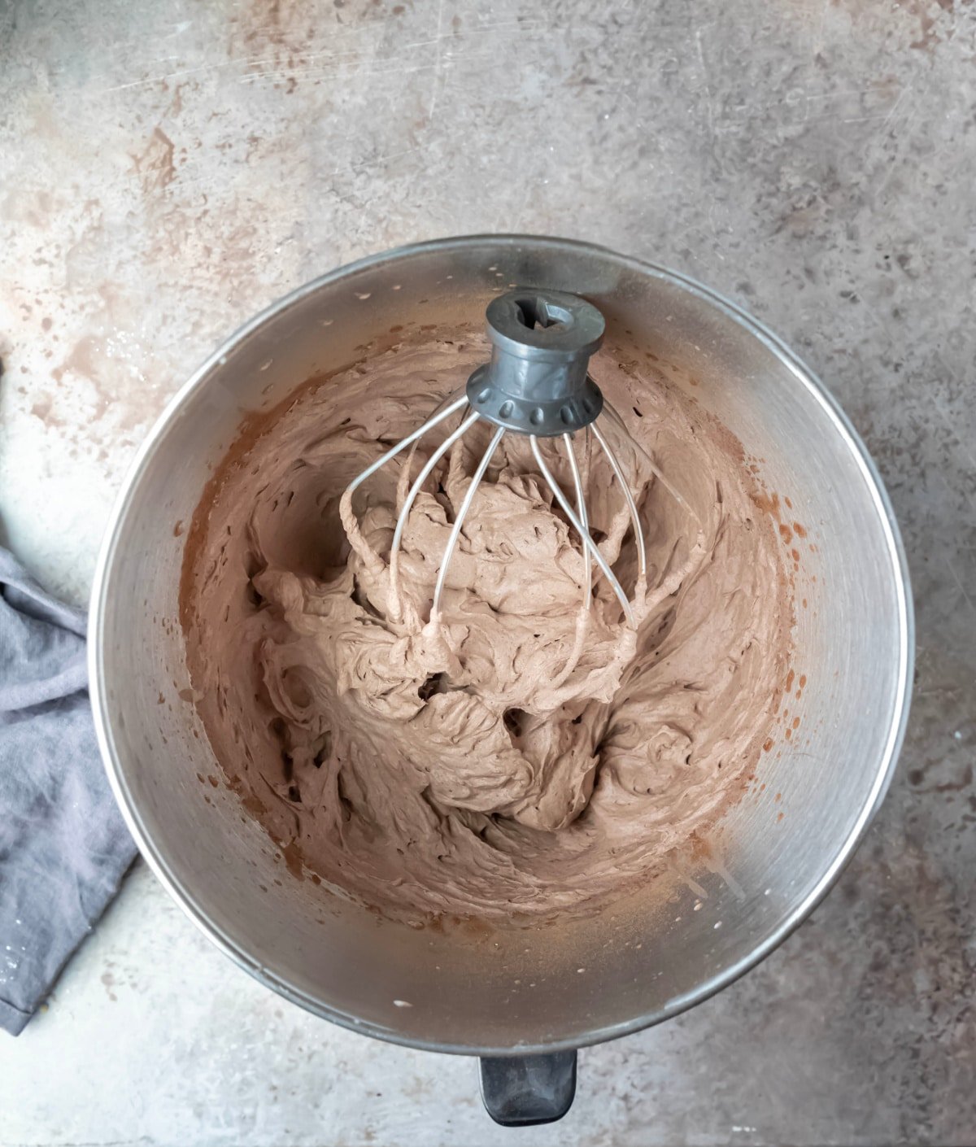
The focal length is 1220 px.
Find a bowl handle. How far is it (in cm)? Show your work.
Pixel: (528, 1088)
Opposite edges: (481, 1094), (575, 1080)
Span in the image = sqrt((575 - 481)^2 + (1094 - 1080)^2) = 95 px
Real span ≈ 2.7 cm
Distance = focal length * real span / span in the image = 1220 * 2.7 / 95 = 34.7 cm
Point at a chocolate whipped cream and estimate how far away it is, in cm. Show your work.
Pixel: (507, 649)
Opposite edges: (181, 608), (782, 677)
Span in the image = sqrt((782 - 181)^2 + (677 - 608)^2) = 605 px
Real span ≈ 20.1 cm
Distance = focal length * real span / span in the image = 1220 * 20.1 / 605 = 40.5 cm
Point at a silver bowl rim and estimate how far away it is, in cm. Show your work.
Pixel: (713, 979)
Opposite edges: (100, 739), (903, 567)
Span in the image = sqrt((903 - 100)^2 + (739 - 567)^2) = 821 px
Real span ≈ 20.8 cm
Distance = focal length * real span / span in the image = 1220 * 20.8 / 821 = 30.9 cm
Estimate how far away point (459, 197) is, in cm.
45.7
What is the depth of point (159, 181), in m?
0.46
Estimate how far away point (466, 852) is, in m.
0.41
